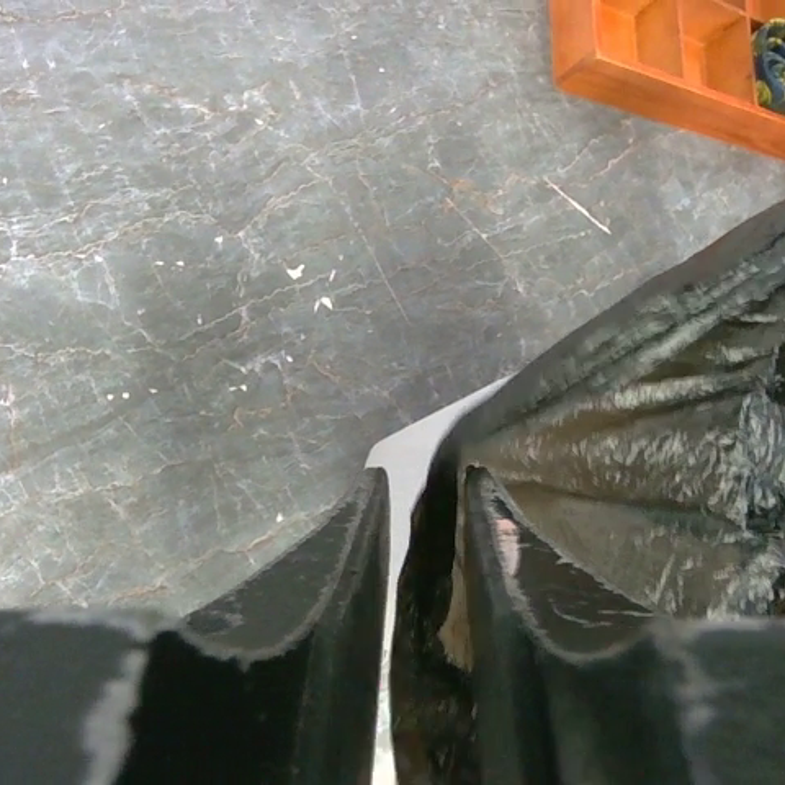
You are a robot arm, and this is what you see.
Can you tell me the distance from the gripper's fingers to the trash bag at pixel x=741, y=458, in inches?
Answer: 2.6 inches
